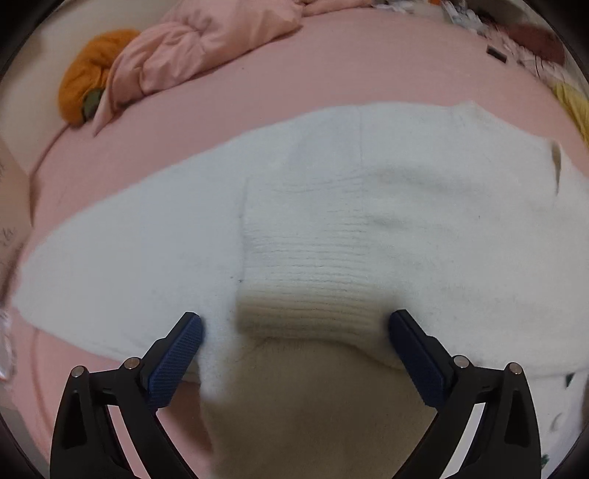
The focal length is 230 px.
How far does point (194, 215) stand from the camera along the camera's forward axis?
0.508 feet

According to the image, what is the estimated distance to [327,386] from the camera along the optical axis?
99 millimetres

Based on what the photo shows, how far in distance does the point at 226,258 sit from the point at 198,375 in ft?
0.244

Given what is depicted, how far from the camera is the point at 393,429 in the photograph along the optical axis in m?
0.082

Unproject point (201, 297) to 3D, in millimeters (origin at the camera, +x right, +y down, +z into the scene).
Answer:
(-57, 29, 129)

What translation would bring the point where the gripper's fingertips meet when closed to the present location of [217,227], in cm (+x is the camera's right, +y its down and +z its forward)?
(-5.2, -5.1, 1.7)

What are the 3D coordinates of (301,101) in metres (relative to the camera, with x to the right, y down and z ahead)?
(0.008, -0.165, 0.212)

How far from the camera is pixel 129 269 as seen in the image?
14.4 cm

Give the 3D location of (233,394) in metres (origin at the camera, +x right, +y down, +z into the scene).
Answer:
(-0.033, 0.078, 0.102)

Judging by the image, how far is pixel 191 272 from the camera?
0.447ft

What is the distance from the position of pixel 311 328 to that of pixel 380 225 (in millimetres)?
69

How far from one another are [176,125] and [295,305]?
277mm

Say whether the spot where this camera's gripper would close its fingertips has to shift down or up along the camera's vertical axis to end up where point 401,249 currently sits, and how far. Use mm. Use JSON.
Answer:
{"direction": "up", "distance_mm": 35}

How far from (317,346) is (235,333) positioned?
1.78 inches

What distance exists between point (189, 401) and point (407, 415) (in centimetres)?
12.5

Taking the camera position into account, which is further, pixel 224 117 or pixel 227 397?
pixel 224 117

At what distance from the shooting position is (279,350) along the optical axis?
0.110 meters

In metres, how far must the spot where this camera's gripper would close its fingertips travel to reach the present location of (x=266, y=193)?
0.076

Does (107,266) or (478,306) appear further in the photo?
(107,266)

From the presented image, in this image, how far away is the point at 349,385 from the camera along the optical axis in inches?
3.83

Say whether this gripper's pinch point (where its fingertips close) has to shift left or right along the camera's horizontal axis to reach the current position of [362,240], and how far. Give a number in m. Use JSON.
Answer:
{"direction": "right", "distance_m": 0.039}

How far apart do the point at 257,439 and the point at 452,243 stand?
0.519ft

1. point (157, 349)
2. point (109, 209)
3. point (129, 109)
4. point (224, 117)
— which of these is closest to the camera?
point (157, 349)

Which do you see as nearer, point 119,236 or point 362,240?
point 362,240

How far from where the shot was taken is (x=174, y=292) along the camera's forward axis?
0.436 ft

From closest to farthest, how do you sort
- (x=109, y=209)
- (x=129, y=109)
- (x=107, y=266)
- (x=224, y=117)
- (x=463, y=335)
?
(x=463, y=335), (x=107, y=266), (x=109, y=209), (x=224, y=117), (x=129, y=109)

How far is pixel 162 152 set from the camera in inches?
8.49
